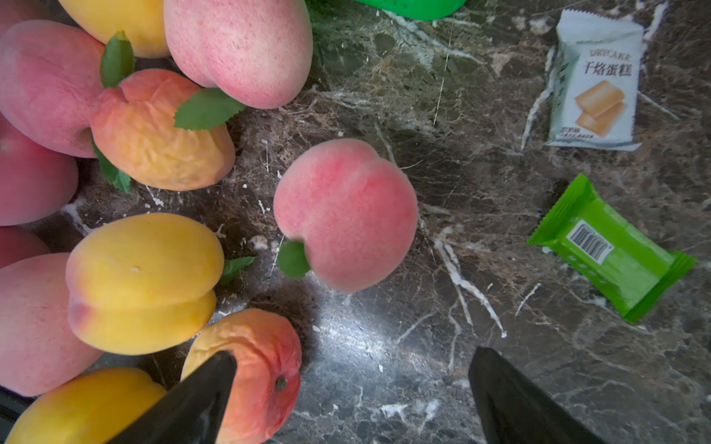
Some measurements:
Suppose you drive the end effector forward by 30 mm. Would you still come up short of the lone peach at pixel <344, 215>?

Yep

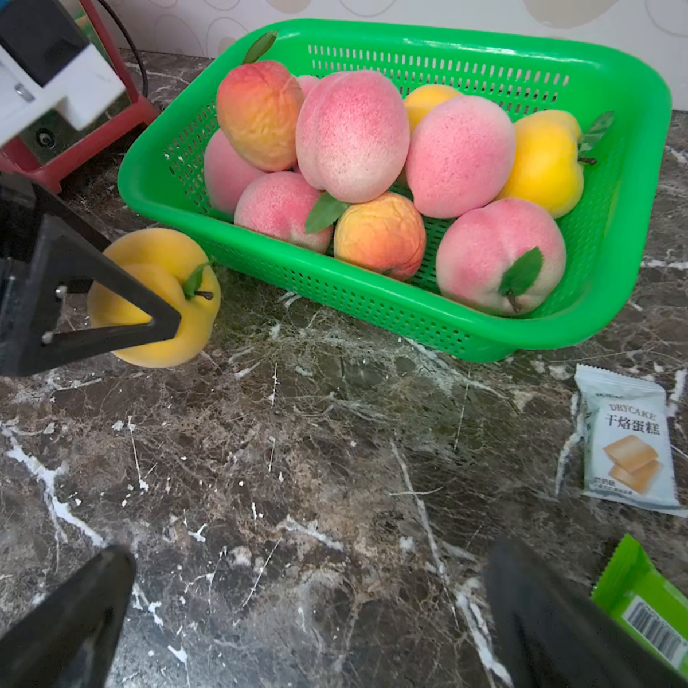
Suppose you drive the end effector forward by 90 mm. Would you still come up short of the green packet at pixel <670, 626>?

Nope

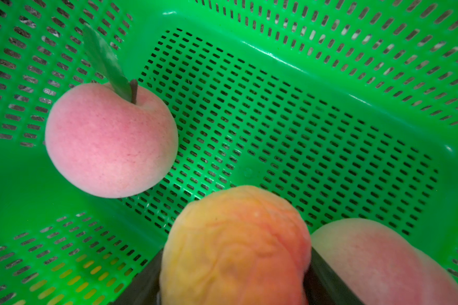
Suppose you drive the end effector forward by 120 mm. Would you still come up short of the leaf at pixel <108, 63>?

Nope

